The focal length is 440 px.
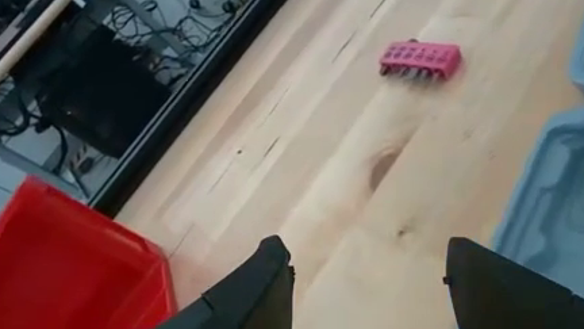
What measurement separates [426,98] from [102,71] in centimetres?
251.2

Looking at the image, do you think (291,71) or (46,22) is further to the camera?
(46,22)

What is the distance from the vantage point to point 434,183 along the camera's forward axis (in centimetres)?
20.6

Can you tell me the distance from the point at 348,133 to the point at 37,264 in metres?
0.194

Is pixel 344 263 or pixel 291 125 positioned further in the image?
pixel 291 125

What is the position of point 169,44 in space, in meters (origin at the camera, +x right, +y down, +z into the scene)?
(-0.758, -0.751, 2.869)

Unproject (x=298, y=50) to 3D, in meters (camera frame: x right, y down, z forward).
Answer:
(0.006, -0.091, 0.358)

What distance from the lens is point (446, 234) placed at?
0.187 meters

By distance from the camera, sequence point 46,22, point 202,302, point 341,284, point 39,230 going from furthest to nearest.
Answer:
point 46,22 → point 39,230 → point 341,284 → point 202,302

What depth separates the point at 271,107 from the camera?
33.4cm

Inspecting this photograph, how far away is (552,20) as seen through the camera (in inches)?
8.61

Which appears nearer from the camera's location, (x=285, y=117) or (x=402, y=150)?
(x=402, y=150)

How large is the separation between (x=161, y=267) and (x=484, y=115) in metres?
0.220

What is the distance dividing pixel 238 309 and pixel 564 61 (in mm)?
204

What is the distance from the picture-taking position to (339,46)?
324 mm

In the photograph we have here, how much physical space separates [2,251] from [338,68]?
0.748ft

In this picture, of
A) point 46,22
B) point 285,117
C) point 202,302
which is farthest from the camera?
point 46,22

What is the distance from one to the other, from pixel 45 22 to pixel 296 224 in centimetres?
239.8

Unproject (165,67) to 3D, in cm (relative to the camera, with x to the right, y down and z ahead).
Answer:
(-76.5, -59.2, 279.6)

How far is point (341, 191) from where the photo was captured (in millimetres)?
241

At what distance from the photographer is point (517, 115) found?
200 millimetres

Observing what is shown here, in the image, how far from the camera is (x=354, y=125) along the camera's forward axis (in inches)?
10.42

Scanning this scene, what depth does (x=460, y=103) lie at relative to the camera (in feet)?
0.737
